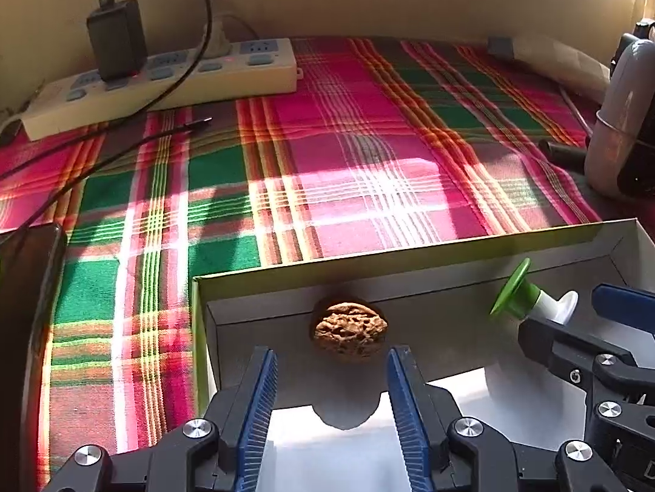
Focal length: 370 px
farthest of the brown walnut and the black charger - the black charger
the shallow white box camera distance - 159 mm
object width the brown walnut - 25 mm
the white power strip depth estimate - 254 mm
